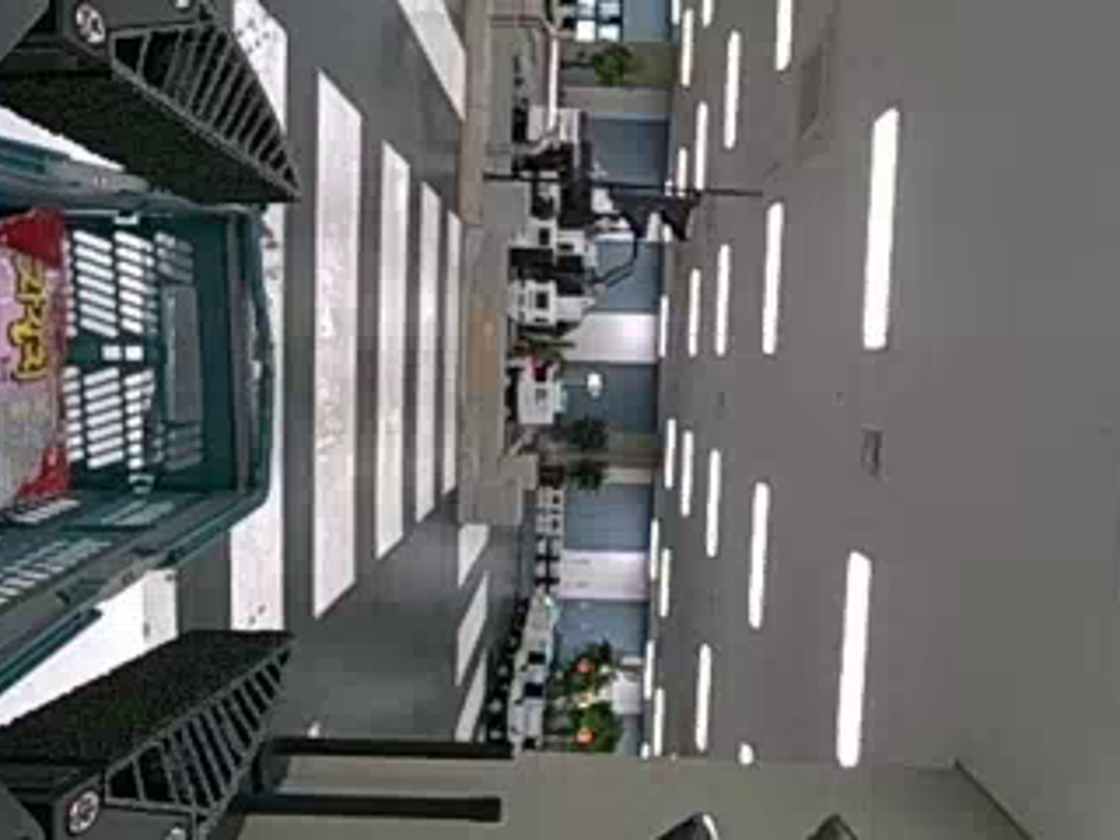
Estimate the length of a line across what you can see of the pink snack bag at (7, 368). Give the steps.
Physical size ≈ 16.2 cm
Opposite edges: (6, 222), (9, 506)
Size in the image = √((9 - 6)² + (506 - 222)²) = 284 px
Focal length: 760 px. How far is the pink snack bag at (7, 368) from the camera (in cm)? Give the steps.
Depth = focal length × physical size / size in the image = 760 × 16.2 / 284 = 43.4 cm
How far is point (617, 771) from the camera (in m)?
2.99
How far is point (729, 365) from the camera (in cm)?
829.6
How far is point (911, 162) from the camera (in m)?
3.79
